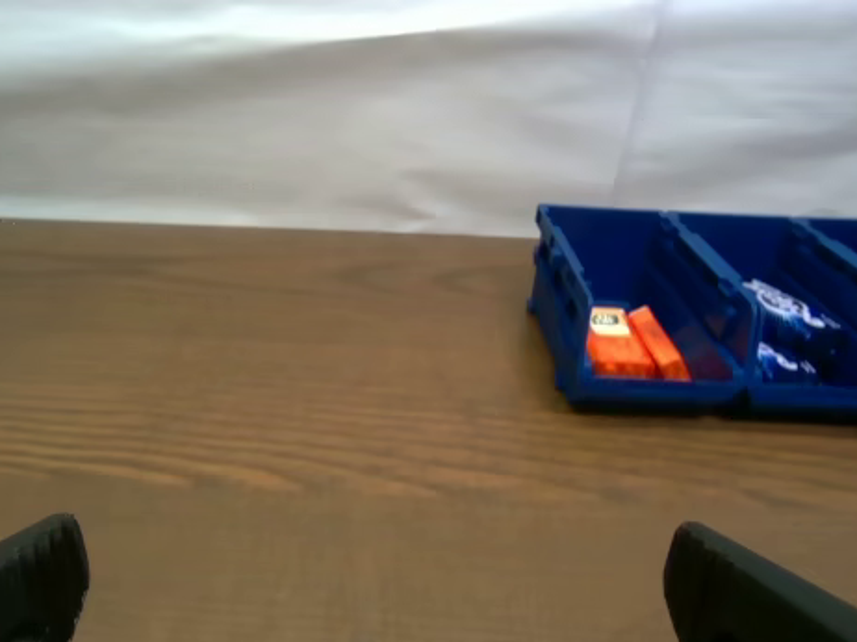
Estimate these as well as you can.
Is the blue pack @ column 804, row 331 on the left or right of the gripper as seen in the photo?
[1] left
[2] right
[2] right
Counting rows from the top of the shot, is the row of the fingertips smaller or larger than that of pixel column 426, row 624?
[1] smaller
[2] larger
[1] smaller
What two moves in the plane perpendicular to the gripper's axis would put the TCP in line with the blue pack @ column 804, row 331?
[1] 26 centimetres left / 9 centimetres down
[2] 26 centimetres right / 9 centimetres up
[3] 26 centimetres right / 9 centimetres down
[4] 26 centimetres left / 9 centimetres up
[3] 26 centimetres right / 9 centimetres down
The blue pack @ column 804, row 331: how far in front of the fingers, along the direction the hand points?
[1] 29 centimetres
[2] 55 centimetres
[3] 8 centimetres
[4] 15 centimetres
[1] 29 centimetres
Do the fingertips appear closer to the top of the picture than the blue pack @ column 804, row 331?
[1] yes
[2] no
[2] no
